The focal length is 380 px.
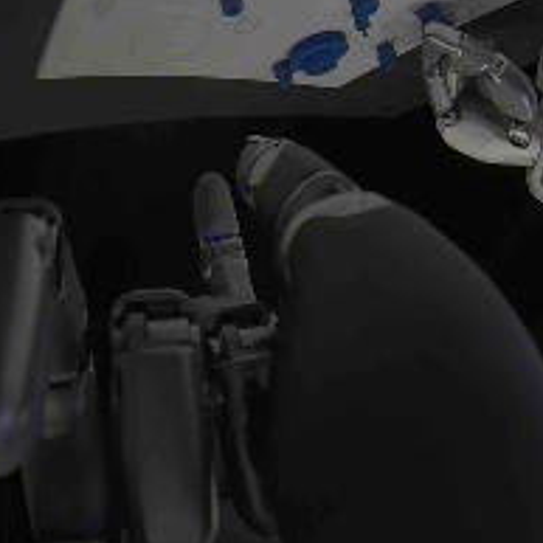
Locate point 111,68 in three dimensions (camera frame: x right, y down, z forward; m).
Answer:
(-0.131, -0.127, 0.272)

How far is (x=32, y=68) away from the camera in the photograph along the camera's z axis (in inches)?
9.27

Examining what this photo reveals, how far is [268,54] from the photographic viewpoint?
33.8 cm

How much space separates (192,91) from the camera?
14.84 inches

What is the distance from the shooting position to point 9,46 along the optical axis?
20.1 centimetres

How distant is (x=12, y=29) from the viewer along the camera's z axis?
0.618 ft

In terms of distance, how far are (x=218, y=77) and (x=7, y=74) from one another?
0.653 feet

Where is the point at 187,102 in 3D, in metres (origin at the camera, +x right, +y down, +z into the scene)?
(-0.096, -0.149, 0.400)

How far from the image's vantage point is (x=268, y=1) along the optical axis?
22.5 centimetres

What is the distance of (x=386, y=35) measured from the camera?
35.0 centimetres

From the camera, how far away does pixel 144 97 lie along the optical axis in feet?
1.146

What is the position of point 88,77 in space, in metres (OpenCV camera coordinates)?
(-0.154, -0.127, 0.280)

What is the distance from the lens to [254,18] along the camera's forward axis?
0.266 m
